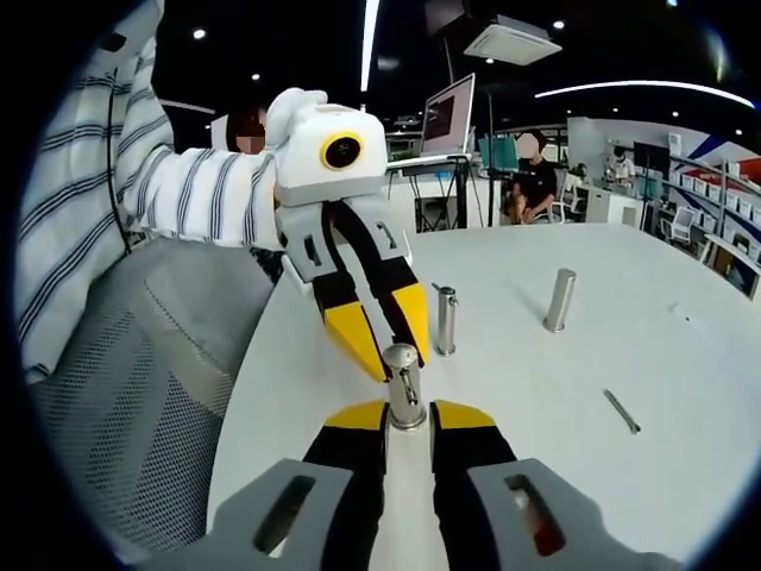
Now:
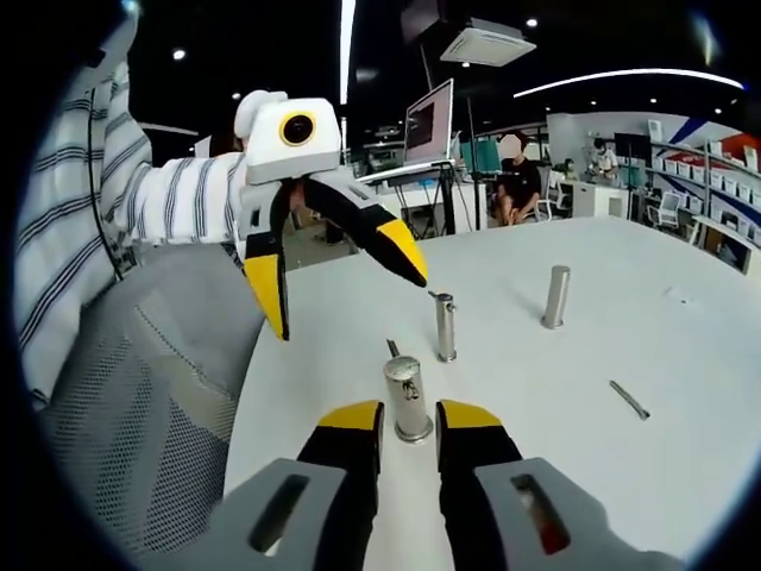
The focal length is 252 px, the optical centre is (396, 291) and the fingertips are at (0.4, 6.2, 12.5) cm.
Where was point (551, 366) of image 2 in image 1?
[548, 370]
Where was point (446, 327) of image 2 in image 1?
[447, 321]
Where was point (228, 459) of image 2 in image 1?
[221, 433]
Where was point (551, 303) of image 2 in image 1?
[554, 307]
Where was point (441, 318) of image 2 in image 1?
[443, 311]
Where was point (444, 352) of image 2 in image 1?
[442, 345]
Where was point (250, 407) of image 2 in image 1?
[246, 385]
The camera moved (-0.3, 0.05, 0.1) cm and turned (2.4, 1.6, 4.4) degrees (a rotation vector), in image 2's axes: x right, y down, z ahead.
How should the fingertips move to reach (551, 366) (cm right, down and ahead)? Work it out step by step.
Match in image 1: (548, 370)
Lens distortion: too large to triangulate
Depth by eye ≈ 18.3 cm
Right of the camera ≈ 13.4 cm
Down from the camera ≈ 6.5 cm
Offset = (right, down, depth) - fingertips = (13.4, 6.5, 18.3) - (0.4, 6.2, 12.5) = (13.0, 0.3, 5.8) cm
Between the fingers? no
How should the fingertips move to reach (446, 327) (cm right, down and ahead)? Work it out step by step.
Match in image 1: (447, 321)
Lens distortion: small
With the camera's turn undone = (447, 321) rotated by (-2.4, -1.6, -4.4) degrees = (443, 328)
Disparity in x = 443 - 446 = -3 px, too small to triangulate
Depth by eye ≈ 19.9 cm
Right of the camera = (x - centre x) * depth / focal length = (446 - 396) * 19.9 / 252 = 3.9 cm
Down from the camera = (y - centre y) * depth / focal length = (327 - 291) * 19.9 / 252 = 2.8 cm
Offset = (right, down, depth) - fingertips = (3.9, 2.8, 19.9) - (0.4, 6.2, 12.5) = (3.5, -3.4, 7.4) cm
Between the fingers? no
